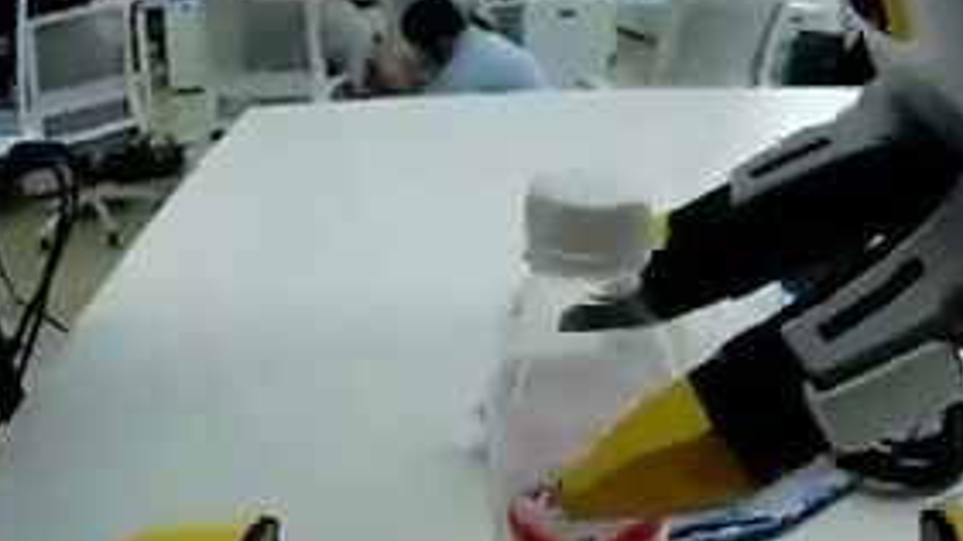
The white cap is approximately 3.1 cm in width.
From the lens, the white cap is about 17.5 cm away.
